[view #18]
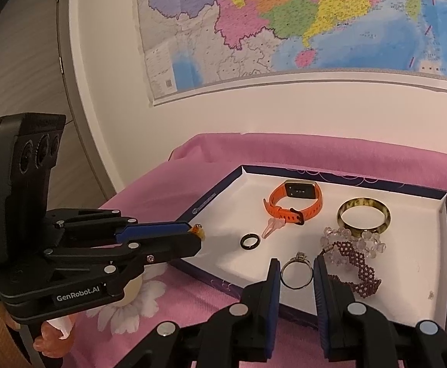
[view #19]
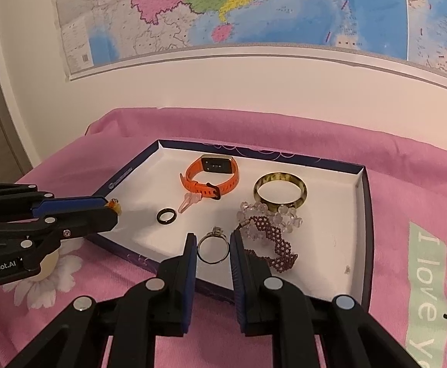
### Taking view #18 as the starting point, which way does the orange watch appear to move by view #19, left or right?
left

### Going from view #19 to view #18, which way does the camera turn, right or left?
left

